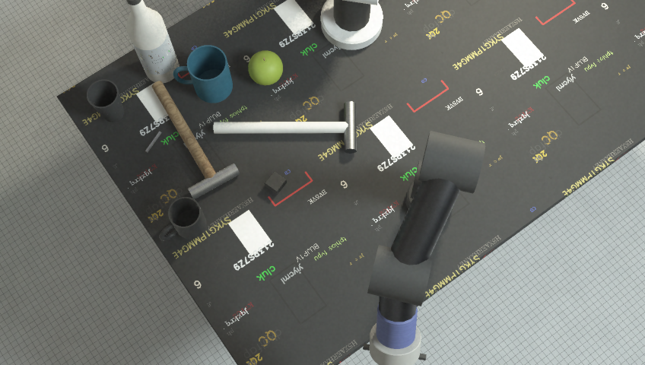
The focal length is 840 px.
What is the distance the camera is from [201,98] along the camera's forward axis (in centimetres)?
183.7

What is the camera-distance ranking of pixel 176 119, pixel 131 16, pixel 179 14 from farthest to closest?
pixel 179 14
pixel 176 119
pixel 131 16

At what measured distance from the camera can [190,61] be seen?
1770mm

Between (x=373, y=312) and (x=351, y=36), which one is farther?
(x=351, y=36)

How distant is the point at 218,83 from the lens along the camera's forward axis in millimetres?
1763

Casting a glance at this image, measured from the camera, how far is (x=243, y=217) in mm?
1750

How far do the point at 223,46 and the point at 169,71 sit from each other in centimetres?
14.3

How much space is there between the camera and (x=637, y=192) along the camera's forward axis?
246.4 centimetres

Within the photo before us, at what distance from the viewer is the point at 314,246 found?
1.73m

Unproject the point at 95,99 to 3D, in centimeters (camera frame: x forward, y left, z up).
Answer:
(178.3, 48.2, 17.7)

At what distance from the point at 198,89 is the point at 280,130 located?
0.19 m

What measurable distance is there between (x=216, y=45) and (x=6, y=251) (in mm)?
998

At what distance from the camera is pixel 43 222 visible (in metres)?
2.45

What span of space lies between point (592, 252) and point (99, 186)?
1.45 meters

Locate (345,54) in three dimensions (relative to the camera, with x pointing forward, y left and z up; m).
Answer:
(1.876, -0.052, 0.286)

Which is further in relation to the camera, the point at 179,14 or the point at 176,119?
the point at 179,14

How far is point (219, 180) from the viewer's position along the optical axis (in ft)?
5.75

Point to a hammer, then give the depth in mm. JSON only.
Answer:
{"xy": [299, 127], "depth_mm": 1791}
